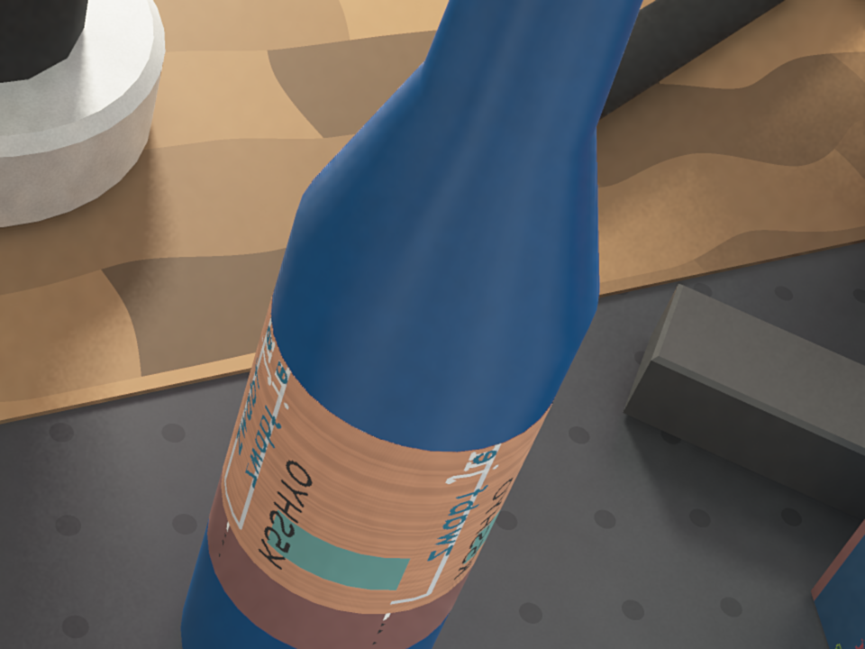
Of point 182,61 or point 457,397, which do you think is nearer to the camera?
point 457,397

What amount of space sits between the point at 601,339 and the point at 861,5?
24.0 cm

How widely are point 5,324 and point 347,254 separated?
0.187 meters

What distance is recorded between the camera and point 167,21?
0.568 metres

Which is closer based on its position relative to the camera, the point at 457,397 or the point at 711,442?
the point at 457,397

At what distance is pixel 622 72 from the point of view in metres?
0.576

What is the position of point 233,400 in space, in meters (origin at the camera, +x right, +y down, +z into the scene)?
(-0.054, 0.021, 0.471)

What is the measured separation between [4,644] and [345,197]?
0.160 m

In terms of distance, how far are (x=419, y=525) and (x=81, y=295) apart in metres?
0.173

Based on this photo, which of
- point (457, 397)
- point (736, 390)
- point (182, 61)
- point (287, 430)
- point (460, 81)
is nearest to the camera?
point (460, 81)

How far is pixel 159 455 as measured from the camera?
452 mm

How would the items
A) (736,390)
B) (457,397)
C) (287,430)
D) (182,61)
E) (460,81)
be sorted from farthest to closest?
(182,61) > (736,390) > (287,430) > (457,397) > (460,81)

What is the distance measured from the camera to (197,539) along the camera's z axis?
43.7 centimetres

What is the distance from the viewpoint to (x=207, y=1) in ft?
1.903

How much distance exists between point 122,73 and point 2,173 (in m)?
0.048

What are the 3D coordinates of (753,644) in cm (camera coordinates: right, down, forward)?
(8.6, 8.5, 46.1)

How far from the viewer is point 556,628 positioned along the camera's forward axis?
44.8cm

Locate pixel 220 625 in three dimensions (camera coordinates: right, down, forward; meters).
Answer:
(-0.048, 0.068, 0.390)

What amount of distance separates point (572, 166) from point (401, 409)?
56mm

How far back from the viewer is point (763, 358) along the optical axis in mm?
497

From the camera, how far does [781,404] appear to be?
0.486 m

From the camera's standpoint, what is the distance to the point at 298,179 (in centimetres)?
53.3
